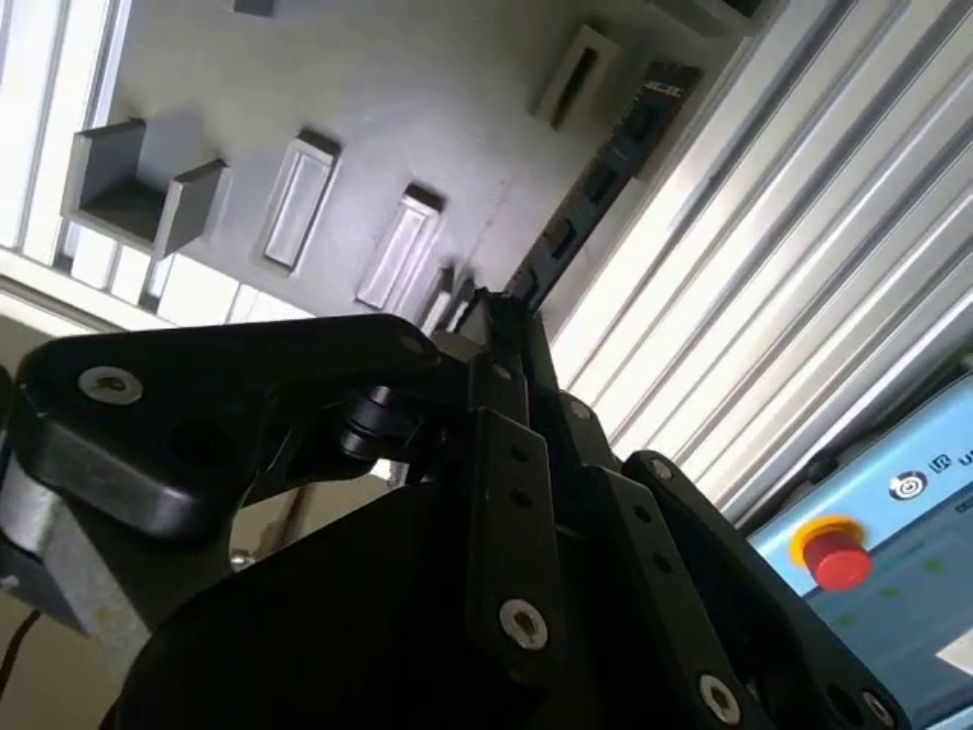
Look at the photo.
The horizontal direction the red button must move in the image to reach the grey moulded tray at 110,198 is left.
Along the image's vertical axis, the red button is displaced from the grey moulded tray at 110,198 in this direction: down.
